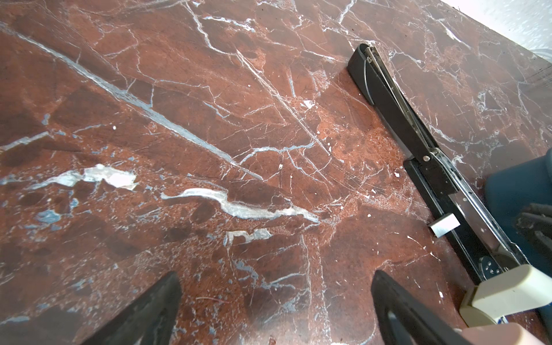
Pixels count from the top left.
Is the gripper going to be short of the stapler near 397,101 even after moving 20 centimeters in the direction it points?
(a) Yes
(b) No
(b) No
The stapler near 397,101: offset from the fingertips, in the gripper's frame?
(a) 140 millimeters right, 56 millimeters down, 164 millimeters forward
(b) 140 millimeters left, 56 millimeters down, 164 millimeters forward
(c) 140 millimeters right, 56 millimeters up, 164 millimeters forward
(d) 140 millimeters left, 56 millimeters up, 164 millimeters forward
(c) 140 millimeters right, 56 millimeters up, 164 millimeters forward
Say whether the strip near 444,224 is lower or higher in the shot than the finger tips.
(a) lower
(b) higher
(b) higher
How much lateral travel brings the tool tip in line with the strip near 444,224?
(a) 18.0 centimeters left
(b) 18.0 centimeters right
(b) 18.0 centimeters right
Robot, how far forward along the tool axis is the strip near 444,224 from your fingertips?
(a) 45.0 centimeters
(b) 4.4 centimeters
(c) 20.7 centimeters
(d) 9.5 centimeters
(d) 9.5 centimeters
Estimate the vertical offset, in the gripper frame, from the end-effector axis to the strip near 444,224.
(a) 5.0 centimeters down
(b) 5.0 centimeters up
(a) 5.0 centimeters down
